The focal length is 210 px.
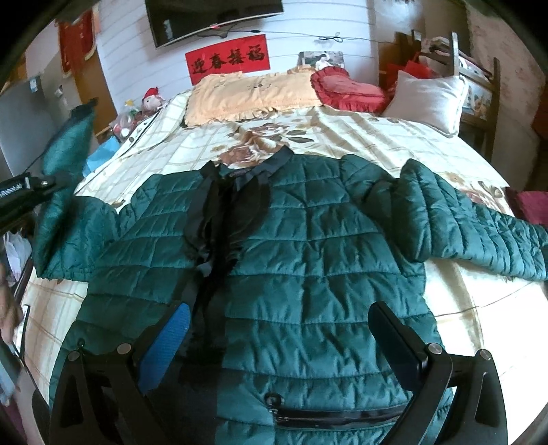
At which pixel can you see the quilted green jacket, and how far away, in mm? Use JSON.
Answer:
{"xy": [308, 274], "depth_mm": 203}

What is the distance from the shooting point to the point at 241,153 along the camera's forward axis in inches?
17.67

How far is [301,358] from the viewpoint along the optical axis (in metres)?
0.146

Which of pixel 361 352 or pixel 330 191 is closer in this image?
pixel 361 352

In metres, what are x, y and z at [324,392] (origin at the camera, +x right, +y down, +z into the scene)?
(0.036, 0.111, 0.125)

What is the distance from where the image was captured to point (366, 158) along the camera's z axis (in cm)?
34.5

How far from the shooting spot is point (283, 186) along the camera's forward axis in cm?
29.9

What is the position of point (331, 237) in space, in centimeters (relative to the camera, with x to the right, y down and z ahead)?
(6.1, -0.6, 22.7)

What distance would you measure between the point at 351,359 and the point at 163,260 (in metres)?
0.228

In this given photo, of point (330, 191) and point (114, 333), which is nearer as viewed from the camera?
point (114, 333)

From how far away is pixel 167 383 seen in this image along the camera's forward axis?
0.446 feet

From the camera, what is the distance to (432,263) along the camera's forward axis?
0.208 m

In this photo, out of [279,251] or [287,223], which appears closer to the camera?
[279,251]

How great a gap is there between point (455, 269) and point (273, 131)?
52.0cm

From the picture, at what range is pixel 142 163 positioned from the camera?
22.03 inches

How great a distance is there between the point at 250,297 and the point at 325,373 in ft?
0.311

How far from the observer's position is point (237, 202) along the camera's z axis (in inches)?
10.90

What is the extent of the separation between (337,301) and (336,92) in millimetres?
947

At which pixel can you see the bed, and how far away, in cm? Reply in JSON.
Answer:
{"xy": [394, 137], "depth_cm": 44.0}
